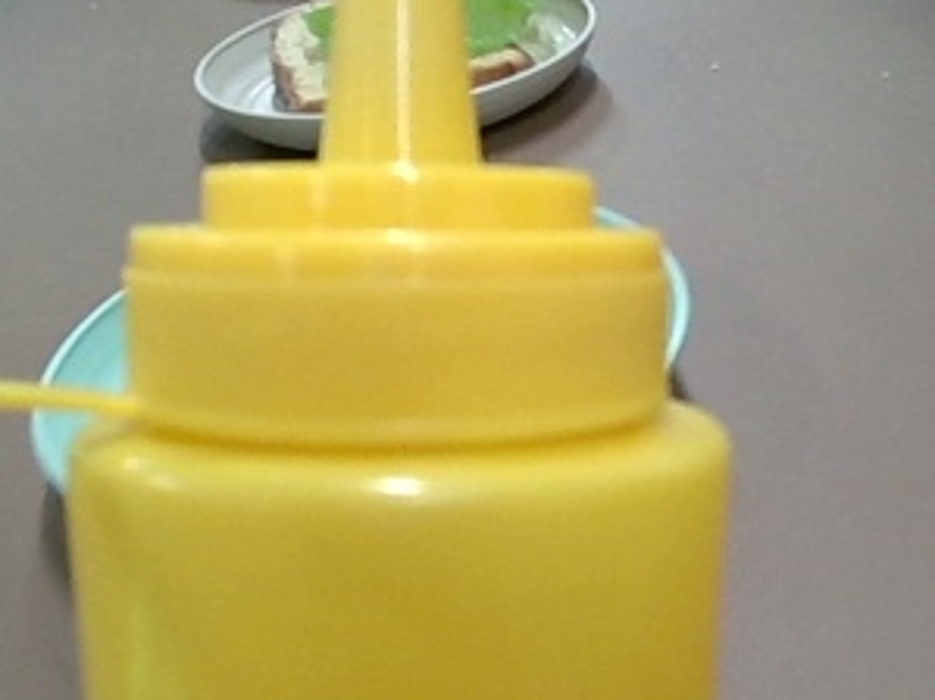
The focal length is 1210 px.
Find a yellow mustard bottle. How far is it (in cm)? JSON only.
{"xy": [401, 517], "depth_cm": 7.6}
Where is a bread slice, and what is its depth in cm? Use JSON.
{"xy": [298, 54], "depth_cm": 58.9}
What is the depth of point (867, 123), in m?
0.508
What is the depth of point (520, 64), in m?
0.561
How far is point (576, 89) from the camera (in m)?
0.581
